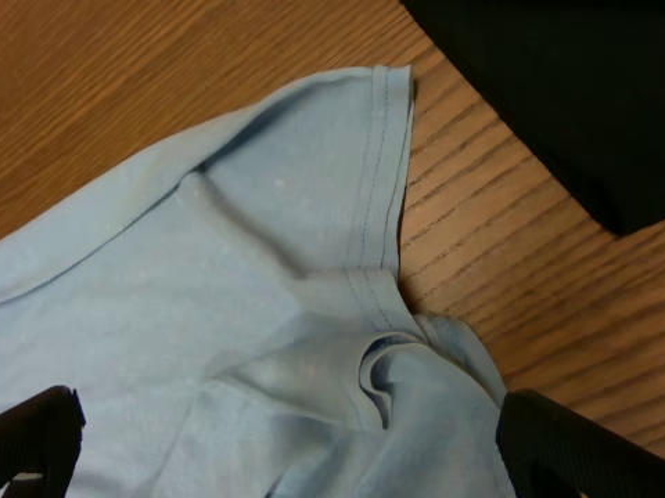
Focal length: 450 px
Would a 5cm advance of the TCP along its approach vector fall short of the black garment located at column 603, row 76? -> Yes.
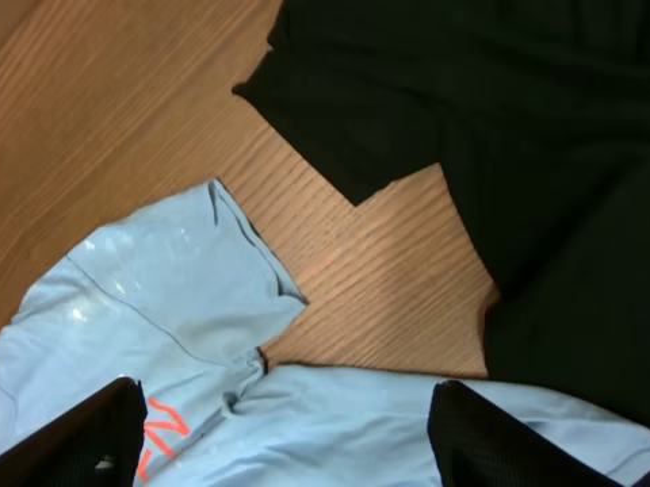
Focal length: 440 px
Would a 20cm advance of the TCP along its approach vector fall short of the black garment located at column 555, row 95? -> Yes.
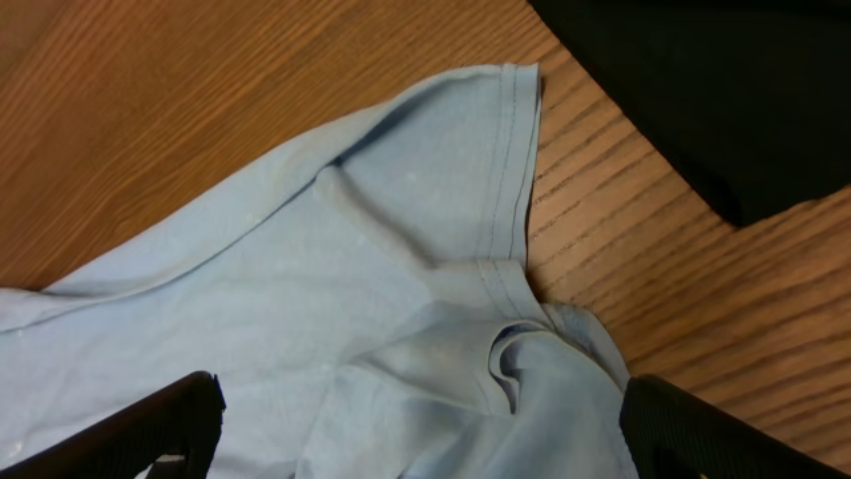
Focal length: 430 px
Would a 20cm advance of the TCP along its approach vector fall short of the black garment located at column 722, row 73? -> No.
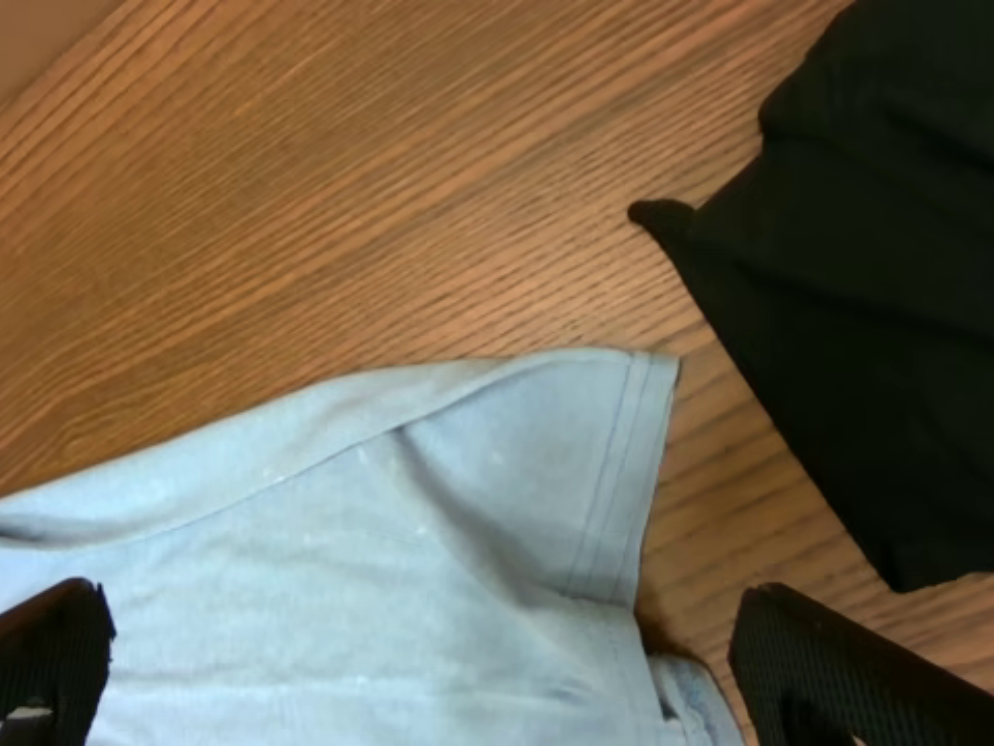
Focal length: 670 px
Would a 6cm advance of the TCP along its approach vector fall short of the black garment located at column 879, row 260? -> Yes.
